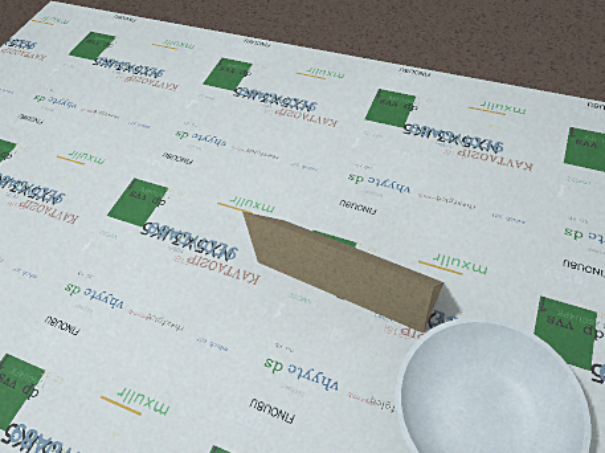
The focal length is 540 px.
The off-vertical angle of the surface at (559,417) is 37 degrees.
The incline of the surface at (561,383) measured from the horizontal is 65 degrees.
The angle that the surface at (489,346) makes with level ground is 52 degrees.
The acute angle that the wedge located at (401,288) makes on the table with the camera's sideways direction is 28 degrees.
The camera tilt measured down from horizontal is 56 degrees.
